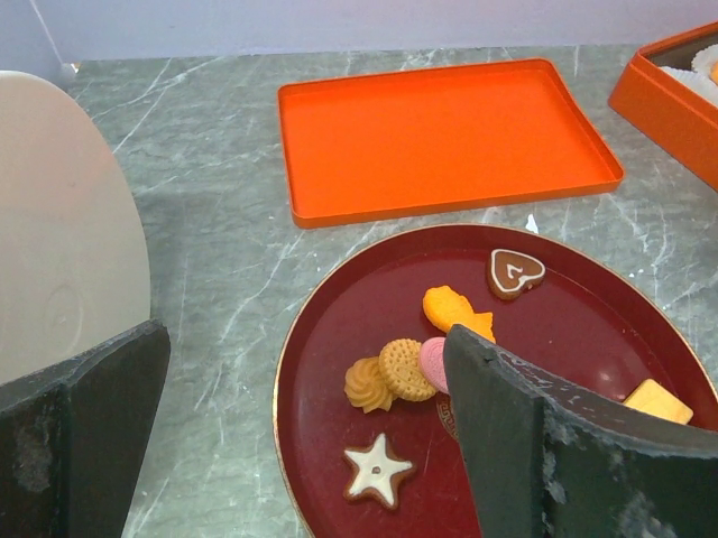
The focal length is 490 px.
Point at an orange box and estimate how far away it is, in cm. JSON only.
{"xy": [703, 135], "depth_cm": 45.0}
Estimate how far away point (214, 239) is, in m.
0.45
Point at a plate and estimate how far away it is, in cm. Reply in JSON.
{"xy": [581, 325], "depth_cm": 38.3}
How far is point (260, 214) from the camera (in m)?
0.46
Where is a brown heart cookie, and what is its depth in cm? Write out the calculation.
Pixel: (518, 271)
Edges: (488, 271), (541, 281)
Span in the image = sqrt((541 - 488)**2 + (281 - 271)**2) = 54 px
Physical span ~ 4.3 cm
Depth = focal length * physical span / span in the image = 490 * 4.3 / 54 = 39.0 cm
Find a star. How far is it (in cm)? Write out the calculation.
Pixel: (379, 470)
Edges: (371, 497), (385, 435)
Span in the image = sqrt((385 - 371)**2 + (497 - 435)**2) = 64 px
Physical span ~ 4.0 cm
Depth = focal length * physical span / span in the image = 490 * 4.0 / 64 = 30.6 cm
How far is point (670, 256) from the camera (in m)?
0.42
